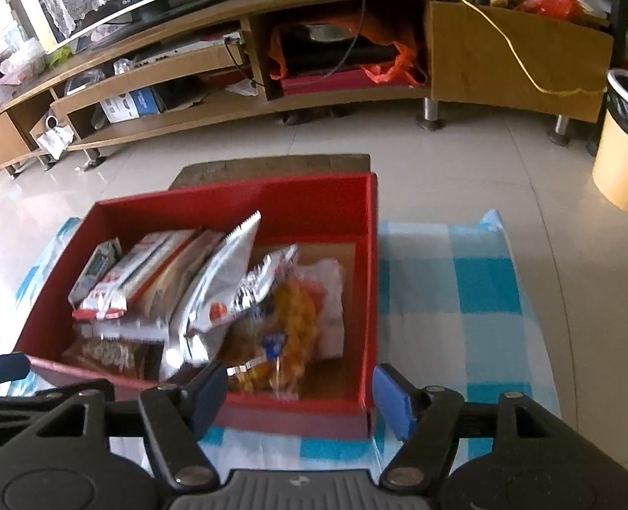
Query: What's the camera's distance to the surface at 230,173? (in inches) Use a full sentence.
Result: The distance from the camera to the surface at 230,173 is 18.3in.
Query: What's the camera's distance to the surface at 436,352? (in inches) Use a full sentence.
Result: The distance from the camera to the surface at 436,352 is 9.5in.
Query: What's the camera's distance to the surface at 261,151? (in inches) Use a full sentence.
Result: The distance from the camera to the surface at 261,151 is 35.9in.
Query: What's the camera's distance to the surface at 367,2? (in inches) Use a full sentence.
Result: The distance from the camera to the surface at 367,2 is 27.3in.
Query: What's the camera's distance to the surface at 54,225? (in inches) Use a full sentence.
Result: The distance from the camera to the surface at 54,225 is 36.8in.
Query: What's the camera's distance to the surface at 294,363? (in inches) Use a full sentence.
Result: The distance from the camera to the surface at 294,363 is 8.0in.
